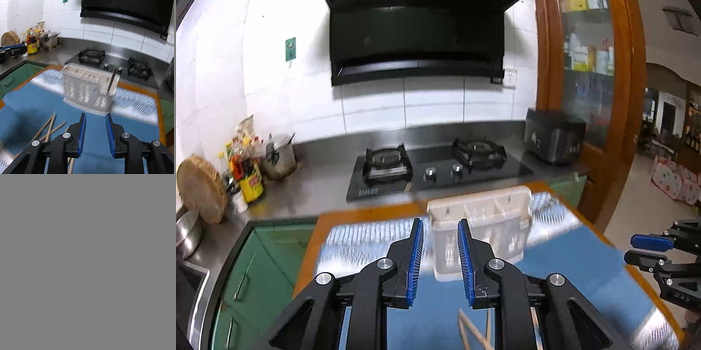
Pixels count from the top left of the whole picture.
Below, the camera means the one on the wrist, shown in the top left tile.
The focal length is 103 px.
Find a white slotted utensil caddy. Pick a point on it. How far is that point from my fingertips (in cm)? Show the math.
Where the fingertips would meet: at (95, 119), depth: about 12.9 cm
White slotted utensil caddy: at (90, 87), depth: about 32.8 cm
Ahead = object depth - fingertip depth = 32.8 - 12.9 = 19.9 cm
Right of the fingertips: about -1.5 cm
Down from the fingertips: about -4.7 cm
Straight-line distance = sqrt(ahead^2 + right^2 + down^2) = sqrt(19.9^2 + (-1.5)^2 + (-4.7)^2) = 20.5 cm
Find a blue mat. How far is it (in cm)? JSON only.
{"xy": [28, 104], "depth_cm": 37.3}
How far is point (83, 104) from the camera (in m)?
0.389
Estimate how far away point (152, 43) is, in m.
0.860
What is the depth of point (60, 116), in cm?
35.7
